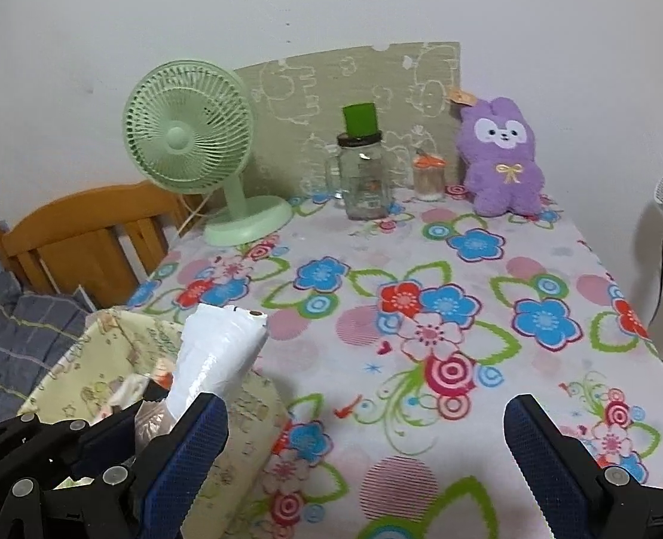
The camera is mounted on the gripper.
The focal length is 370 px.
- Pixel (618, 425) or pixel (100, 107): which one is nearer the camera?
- pixel (618, 425)
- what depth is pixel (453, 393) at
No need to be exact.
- 30cm
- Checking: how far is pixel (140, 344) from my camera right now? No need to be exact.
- 34cm
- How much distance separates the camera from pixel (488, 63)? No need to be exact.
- 55cm
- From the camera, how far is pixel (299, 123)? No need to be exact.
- 68cm
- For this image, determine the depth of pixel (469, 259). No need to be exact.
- 47cm
